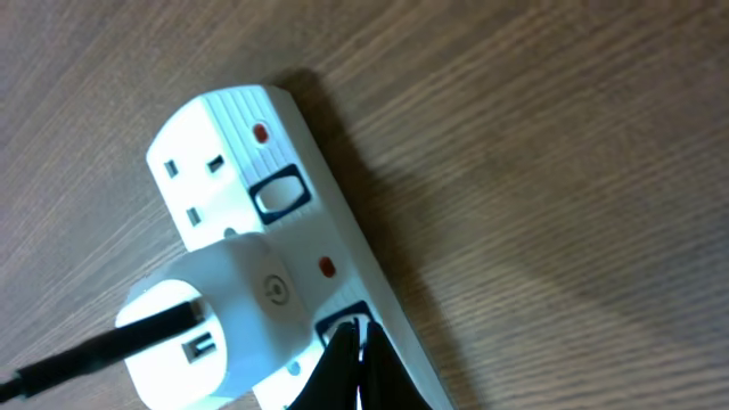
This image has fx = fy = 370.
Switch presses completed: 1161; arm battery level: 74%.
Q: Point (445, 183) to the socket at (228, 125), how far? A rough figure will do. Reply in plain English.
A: Close to 3in.
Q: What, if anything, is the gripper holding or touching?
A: The dark gripper tip appears to be at or just above a switch, and it is not holding anything.
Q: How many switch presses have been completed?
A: 1161 switch presses.
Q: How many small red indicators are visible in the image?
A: Two.
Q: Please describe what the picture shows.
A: The picture shows a white power strip with switches and red indicators on a brown wood-grain surface, with a white adapter plugged into it, a black cable at the left and a dark gripper tip at the bottom.
